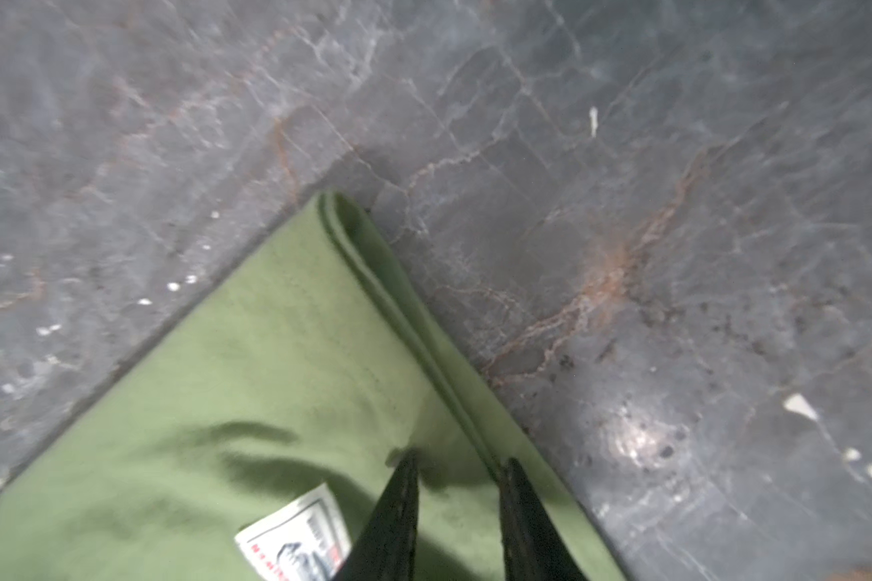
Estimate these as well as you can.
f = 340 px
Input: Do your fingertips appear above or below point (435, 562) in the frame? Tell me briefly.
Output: In the frame, the fingertips are above point (435, 562).
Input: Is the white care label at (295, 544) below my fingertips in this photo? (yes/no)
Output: Yes.
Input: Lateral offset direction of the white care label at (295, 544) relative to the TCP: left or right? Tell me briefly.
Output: In this image, the white care label at (295, 544) sits on the gripper's left.
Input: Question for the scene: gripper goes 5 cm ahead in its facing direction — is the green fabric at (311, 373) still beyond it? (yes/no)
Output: no
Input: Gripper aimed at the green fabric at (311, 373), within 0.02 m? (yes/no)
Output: no
